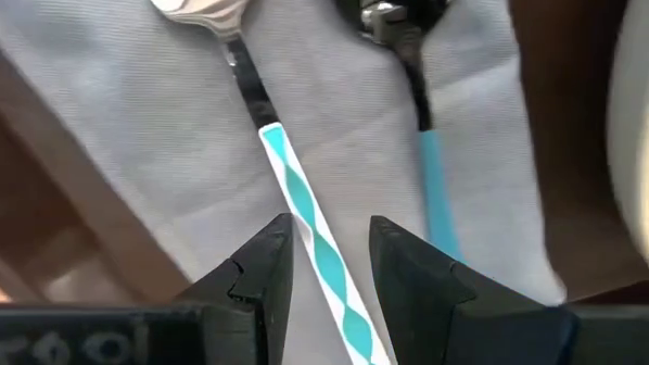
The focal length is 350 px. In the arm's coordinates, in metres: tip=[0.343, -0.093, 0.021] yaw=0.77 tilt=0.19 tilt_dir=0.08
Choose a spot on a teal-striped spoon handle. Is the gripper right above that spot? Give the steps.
Teal-striped spoon handle: pixel (318, 244)
Spot straight below the gripper: (332, 221)
Gap right in the picture ≈ -0.005 m
Gap up in the picture ≈ -0.009 m
Picture right, in the arm's axes = (cos(yaw), sin(yaw)) = (cos(0.77), sin(0.77)) = (0.718, 0.696)
Picture up, in the arm's axes = (-sin(yaw), cos(yaw)) = (-0.696, 0.718)
Move = gap right × picture right + gap up × picture up = -0.005 × (0.718, 0.696) + (-0.009) × (-0.696, 0.718) = (0.003, -0.010) m
Target = tip + move = (0.343, -0.093) + (0.003, -0.010) = (0.346, -0.103) m
Length of the move = √(0.003² + (-0.010)²) = 0.010 m
Lined up (within 0.02 m)? 0.010 < 0.02, so yes
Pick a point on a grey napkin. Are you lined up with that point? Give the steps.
Grey napkin: pixel (117, 103)
Spot straight below the gripper: (332, 221)
Gap right in the picture ≈ -0.060 m
Gap up in the picture ≈ 0.040 m
Picture right, in the arm's axes = (cos(yaw), sin(yaw)) = (cos(0.77), sin(0.77)) = (0.718, 0.696)
Picture up, in the arm's axes = (-sin(yaw), cos(yaw)) = (-0.696, 0.718)
Move = gap right × picture right + gap up × picture up = -0.060 × (0.718, 0.696) + 0.040 × (-0.696, 0.718) = (-0.071, -0.013) m
Target = tip + move = (0.343, -0.093) + (-0.071, -0.013) = (0.272, -0.106) m
Length of the move = √((-0.071)² + (-0.013)²) = 0.072 m
Lined up (within 0.02 m)? 0.072 ≥ 0.02, so no
